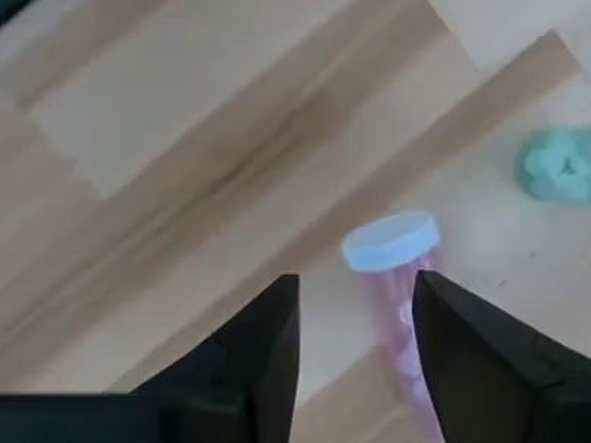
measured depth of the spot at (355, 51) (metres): 0.145
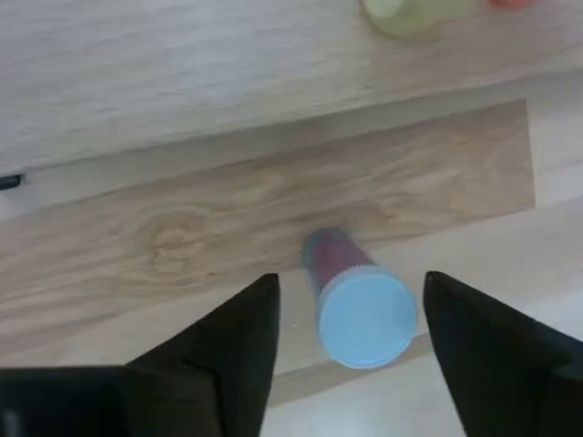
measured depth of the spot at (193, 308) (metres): 0.158
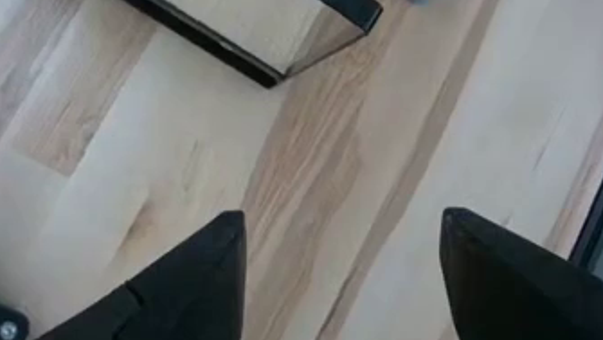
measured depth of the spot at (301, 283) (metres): 0.370
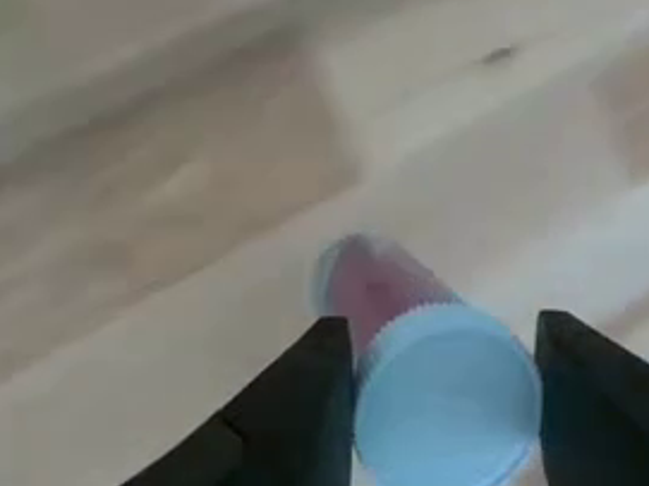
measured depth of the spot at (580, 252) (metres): 0.231
